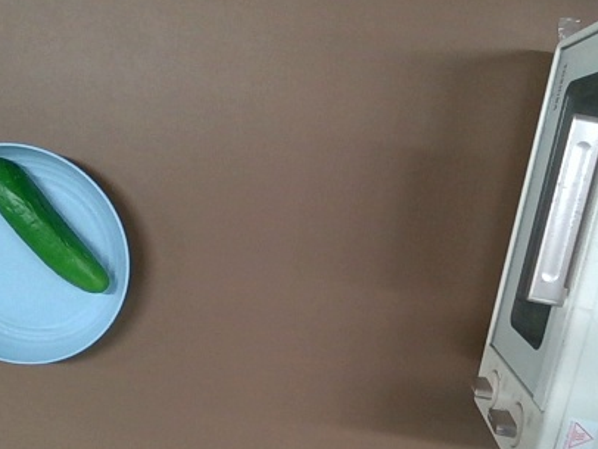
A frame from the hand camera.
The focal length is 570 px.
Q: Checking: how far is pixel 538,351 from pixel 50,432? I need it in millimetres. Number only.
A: 530
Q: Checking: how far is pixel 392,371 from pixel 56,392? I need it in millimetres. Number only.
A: 372
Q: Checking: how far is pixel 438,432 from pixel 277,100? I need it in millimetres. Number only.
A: 398
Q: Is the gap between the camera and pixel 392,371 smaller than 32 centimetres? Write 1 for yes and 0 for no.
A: 0
